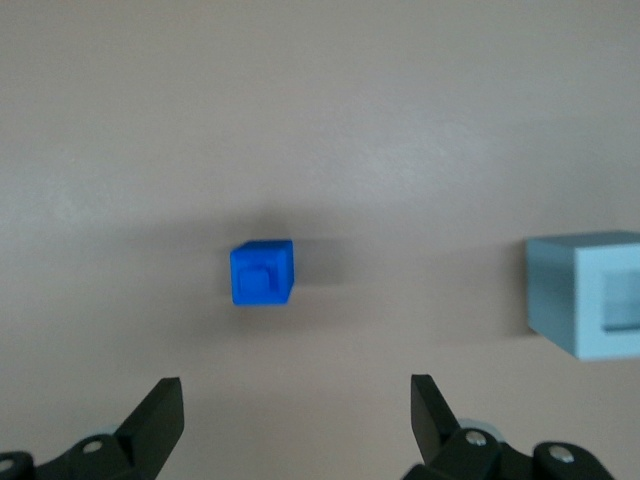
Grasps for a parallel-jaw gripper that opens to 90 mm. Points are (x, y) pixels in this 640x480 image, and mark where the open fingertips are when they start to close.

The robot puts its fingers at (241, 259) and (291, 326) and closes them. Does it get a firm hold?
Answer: No

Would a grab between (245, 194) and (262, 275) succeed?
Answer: No

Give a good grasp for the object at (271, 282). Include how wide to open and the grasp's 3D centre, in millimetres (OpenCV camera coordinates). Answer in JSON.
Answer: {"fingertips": [[227, 273], [302, 268]], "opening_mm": 66, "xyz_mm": [-52, 27, 336]}

